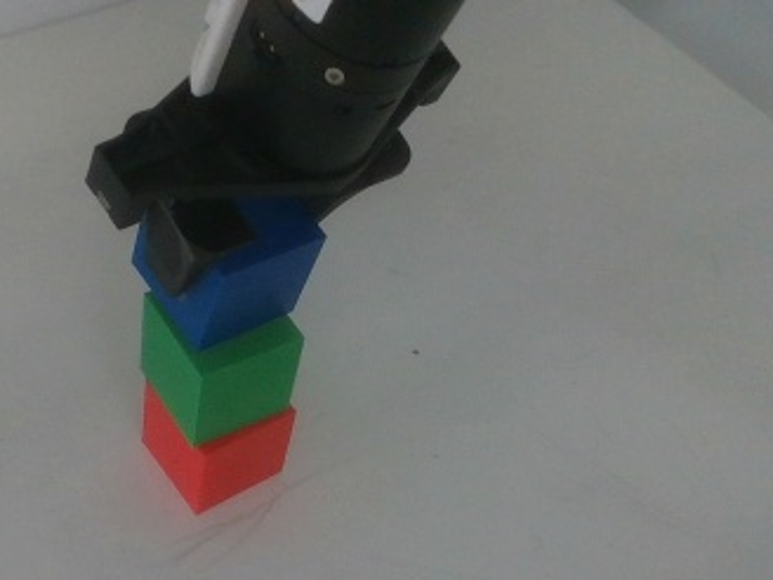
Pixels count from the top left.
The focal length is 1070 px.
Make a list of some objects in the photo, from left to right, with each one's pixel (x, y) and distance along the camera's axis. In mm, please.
- red cube: [208, 475], 493 mm
- green cube: [232, 385], 447 mm

